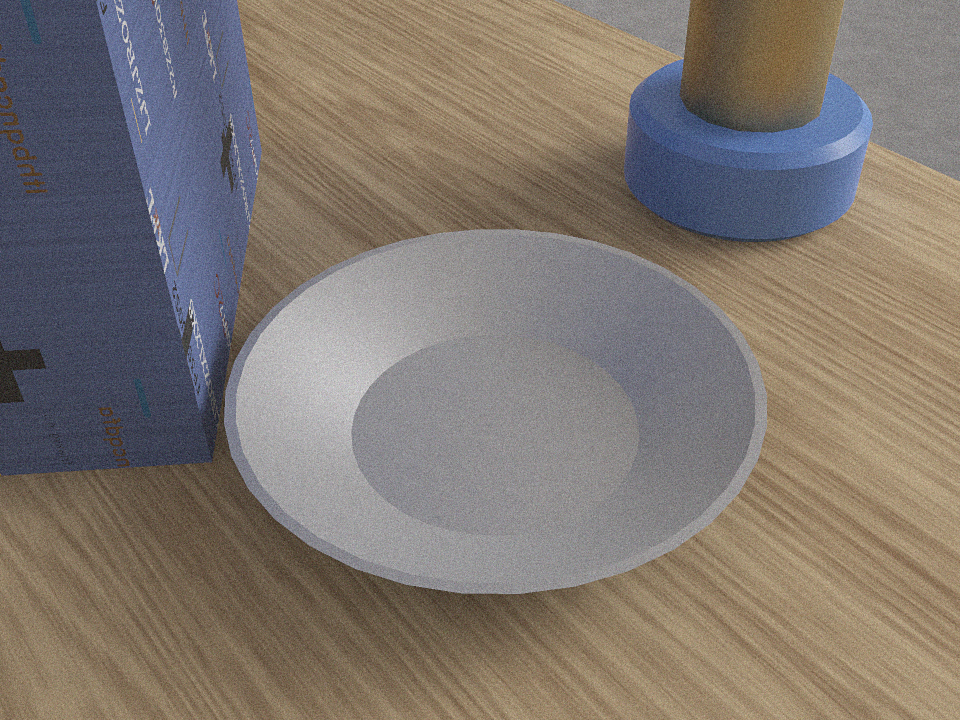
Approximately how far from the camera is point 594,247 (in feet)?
1.090

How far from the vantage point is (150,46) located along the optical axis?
0.824 ft

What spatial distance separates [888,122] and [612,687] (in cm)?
229.3

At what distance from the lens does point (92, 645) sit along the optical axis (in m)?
0.249

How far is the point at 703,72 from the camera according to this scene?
0.358m

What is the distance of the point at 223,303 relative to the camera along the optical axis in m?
0.323

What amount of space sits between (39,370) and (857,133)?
26.8cm

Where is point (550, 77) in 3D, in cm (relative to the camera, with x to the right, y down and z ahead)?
(3.1, -12.5, 47.2)

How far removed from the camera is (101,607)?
0.257 metres

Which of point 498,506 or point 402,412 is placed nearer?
point 498,506

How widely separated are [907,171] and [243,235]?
24.9 centimetres

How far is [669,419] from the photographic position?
0.292 meters

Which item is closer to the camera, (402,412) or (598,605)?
(598,605)

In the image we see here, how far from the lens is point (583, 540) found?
0.257 m

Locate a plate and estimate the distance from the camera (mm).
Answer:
(495, 411), 302 mm

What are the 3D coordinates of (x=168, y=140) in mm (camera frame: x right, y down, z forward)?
(-77, -54, 264)

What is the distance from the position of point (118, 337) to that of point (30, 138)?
0.055 meters

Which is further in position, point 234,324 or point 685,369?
point 234,324
